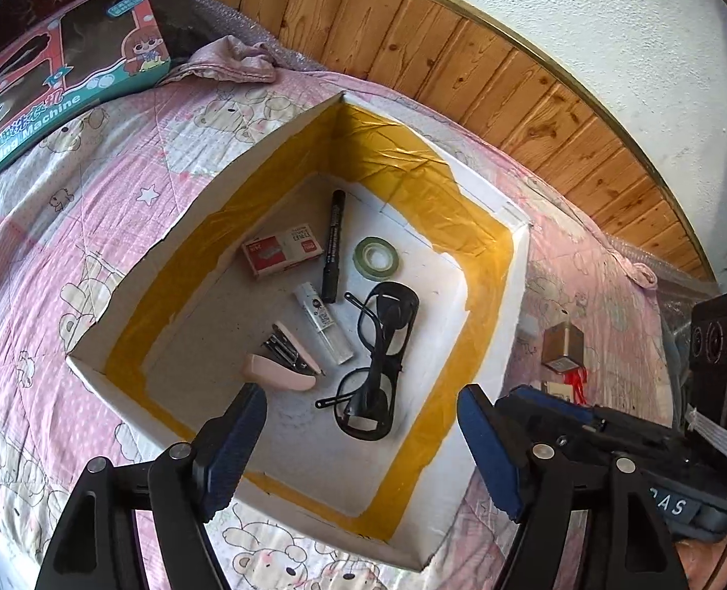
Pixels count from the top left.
[request] Depth to the surface at x=339, y=34, please. Measure in meters. A rough figure will do.
[reply] 0.39m
[request] Depth to the surface at x=543, y=295, please. Measure in meters. A rough figure will do.
[reply] 0.41m
[request] Depth to the surface at x=449, y=196, please. Measure in meters. A rough figure will do.
[reply] 0.30m
[request] Depth to the surface at x=475, y=228, please. Measure in meters. A rough figure will do.
[reply] 0.31m
[request] Depth to the surface at x=195, y=374, please. Measure in meters. A rough figure will do.
[reply] 0.23m
[request] Depth to the surface at x=147, y=471, please. Measure in meters. A rough figure will do.
[reply] 0.06m
